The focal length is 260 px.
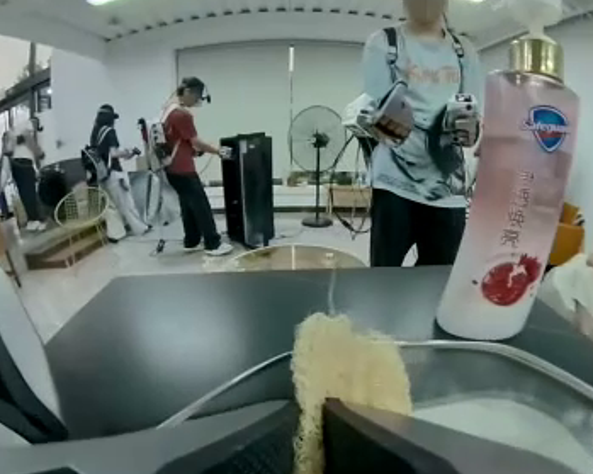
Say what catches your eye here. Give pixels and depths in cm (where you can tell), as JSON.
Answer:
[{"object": "sponge", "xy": [347, 367]}, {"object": "dark tabletop", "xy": [169, 315], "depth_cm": 21.4}, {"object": "glass pot lid", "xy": [532, 422]}]

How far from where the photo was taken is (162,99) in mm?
3684

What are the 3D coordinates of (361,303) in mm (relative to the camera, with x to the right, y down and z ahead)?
(57, 58, 215)

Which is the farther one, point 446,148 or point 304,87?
point 304,87

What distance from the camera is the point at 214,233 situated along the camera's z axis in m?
2.39

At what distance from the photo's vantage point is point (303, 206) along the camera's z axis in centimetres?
415.6

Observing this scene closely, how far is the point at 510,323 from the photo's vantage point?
0.478ft

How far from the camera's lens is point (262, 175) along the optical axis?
7.577 ft

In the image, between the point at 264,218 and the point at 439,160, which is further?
the point at 264,218

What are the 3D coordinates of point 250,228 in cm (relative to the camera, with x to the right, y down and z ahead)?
(-43.9, -8.5, 246.6)

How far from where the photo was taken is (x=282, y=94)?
374.8cm

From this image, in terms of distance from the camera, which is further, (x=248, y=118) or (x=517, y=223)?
(x=248, y=118)

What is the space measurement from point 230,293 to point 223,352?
3.20 inches

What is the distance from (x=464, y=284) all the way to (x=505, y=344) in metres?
0.06

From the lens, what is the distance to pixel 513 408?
0.10m

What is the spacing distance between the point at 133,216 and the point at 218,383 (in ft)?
11.30

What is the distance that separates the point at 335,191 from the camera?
3781mm

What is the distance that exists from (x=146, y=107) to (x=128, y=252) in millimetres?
2529
